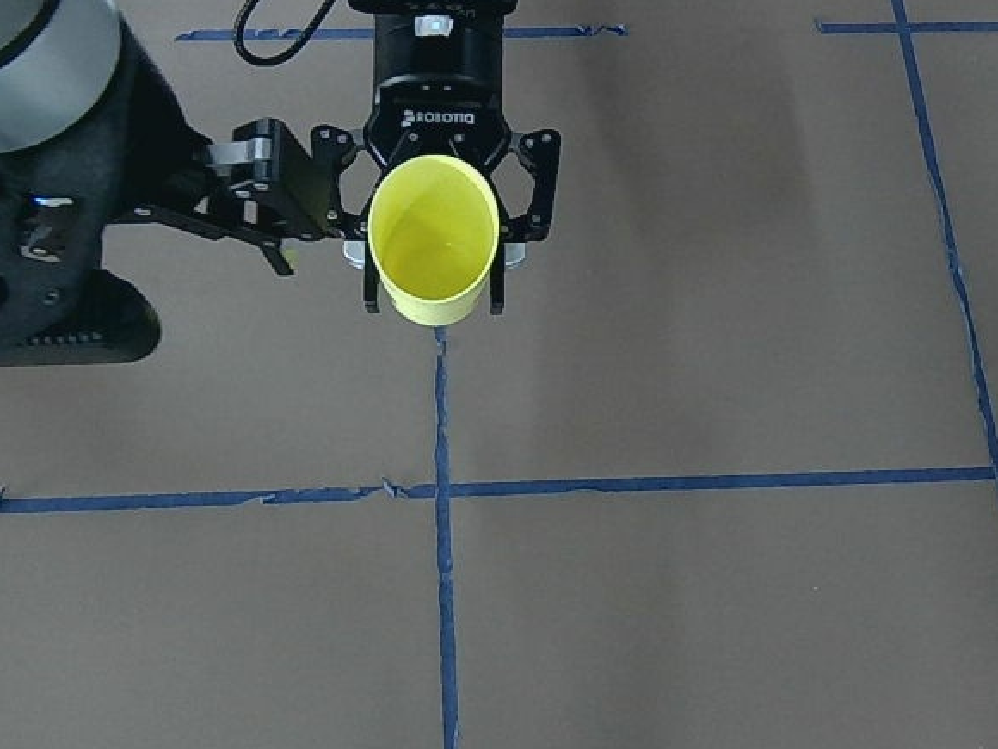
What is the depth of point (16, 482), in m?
0.82
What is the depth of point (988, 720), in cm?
78.5
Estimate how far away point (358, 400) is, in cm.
85.7
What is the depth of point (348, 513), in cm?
82.5
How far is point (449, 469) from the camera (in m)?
0.84
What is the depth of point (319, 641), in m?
0.79
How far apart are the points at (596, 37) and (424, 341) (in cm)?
31.7
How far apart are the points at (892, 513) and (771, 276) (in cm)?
20.1
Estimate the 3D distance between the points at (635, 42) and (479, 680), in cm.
54.1
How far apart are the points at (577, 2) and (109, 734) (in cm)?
67.7
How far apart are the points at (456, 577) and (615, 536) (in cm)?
11.3
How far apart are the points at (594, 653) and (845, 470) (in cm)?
22.5
